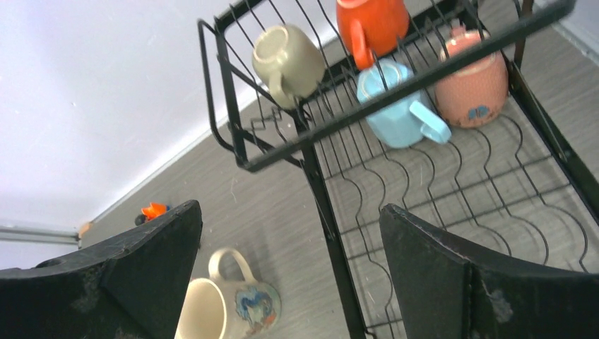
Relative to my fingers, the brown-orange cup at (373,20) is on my right.
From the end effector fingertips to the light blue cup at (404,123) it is 10.6 inches.
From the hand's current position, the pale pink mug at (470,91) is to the right.
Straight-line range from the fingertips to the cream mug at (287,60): 7.2 inches.
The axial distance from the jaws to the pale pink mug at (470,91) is 7.8 inches.
